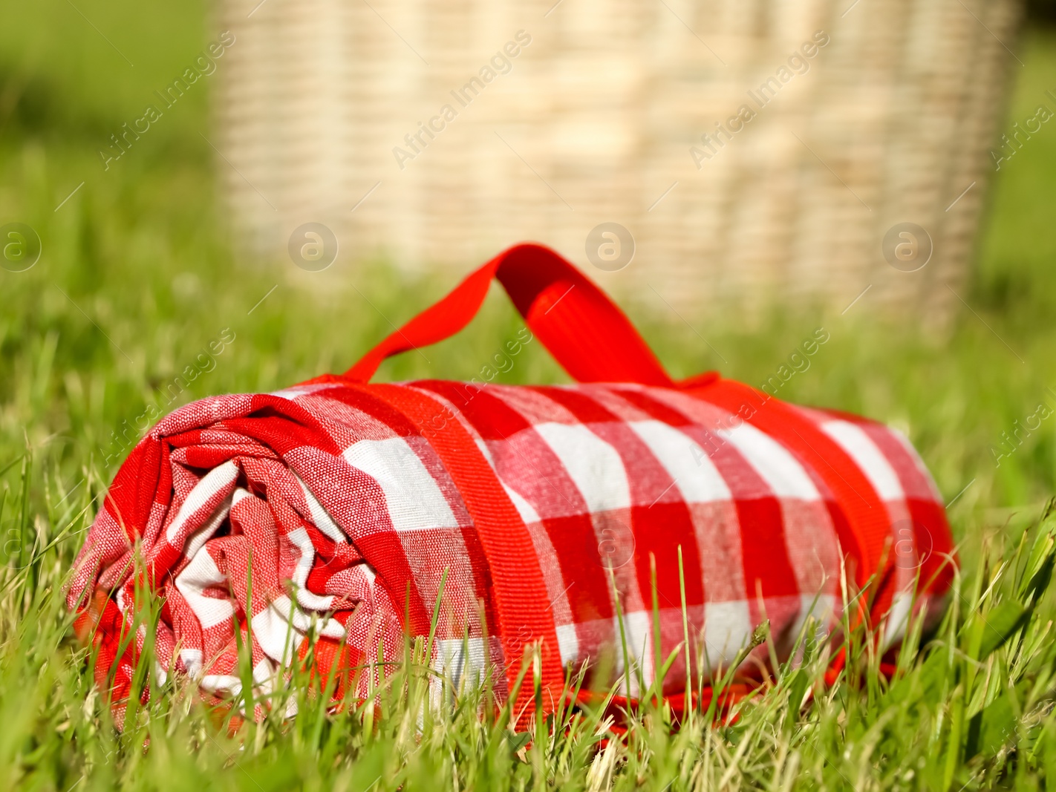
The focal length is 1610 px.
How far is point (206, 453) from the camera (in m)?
0.595
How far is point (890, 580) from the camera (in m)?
0.667
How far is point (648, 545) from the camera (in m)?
0.606
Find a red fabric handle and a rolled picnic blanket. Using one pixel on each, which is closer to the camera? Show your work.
Red fabric handle: pixel (543, 312), depth ≈ 72.1 cm
Rolled picnic blanket: pixel (501, 512), depth ≈ 58.2 cm
Depths: 58.2 < 72.1
Closer to the camera: rolled picnic blanket
